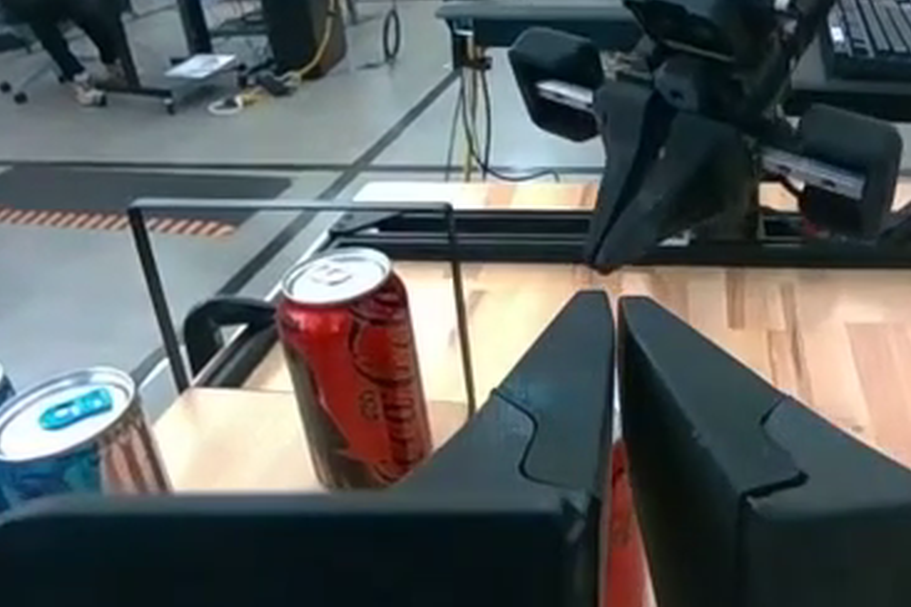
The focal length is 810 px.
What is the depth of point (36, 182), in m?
3.305
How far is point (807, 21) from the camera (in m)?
0.379
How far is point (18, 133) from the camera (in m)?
3.883
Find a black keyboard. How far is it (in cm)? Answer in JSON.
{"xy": [877, 41], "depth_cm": 98.3}
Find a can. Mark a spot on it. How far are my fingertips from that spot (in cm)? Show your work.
Where the fingertips would meet: at (614, 327), depth ≈ 11.0 cm
Can: at (347, 337), depth ≈ 38.4 cm
Ahead = object depth - fingertip depth = 38.4 - 11.0 = 27.4 cm
Right of the fingertips ≈ -10.2 cm
Down from the fingertips ≈ 5.3 cm
Distance = √(ahead² + right² + down²) = √(27.4² + (-10.2)² + 5.3²) = 29.7 cm
